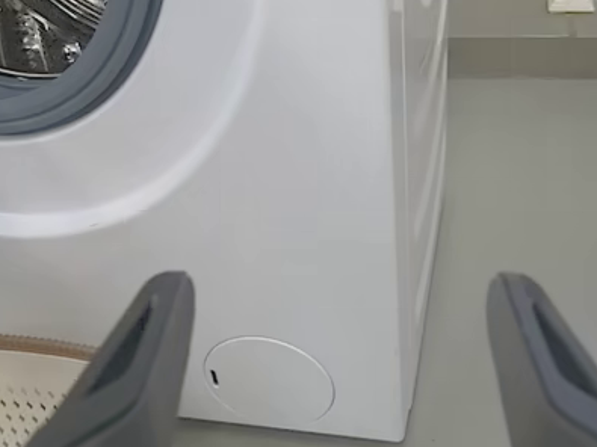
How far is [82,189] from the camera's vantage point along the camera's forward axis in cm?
53.2

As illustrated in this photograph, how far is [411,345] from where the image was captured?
22.57 inches

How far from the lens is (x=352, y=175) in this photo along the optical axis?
0.449m

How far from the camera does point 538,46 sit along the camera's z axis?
1104 millimetres

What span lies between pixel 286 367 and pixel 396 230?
0.157m

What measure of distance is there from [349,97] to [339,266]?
0.412 ft

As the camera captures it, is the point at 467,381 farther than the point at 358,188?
Yes

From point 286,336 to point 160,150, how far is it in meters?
0.162

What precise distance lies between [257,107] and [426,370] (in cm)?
34.3

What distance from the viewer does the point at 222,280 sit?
0.529 meters

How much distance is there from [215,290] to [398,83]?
20.5 cm

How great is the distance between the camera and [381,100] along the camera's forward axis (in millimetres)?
415

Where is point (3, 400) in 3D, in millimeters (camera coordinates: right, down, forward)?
(-236, 142, 611)

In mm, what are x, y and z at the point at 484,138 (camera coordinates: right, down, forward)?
(252, -117, 1013)

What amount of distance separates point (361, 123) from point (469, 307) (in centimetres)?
37.0

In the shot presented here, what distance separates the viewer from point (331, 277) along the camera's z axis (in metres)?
0.503

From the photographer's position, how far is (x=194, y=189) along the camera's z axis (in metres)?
0.486

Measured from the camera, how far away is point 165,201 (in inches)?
19.63

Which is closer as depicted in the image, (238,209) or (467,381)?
(238,209)

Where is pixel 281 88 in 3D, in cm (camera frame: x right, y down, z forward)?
(-1.0, -7.8, 42.6)
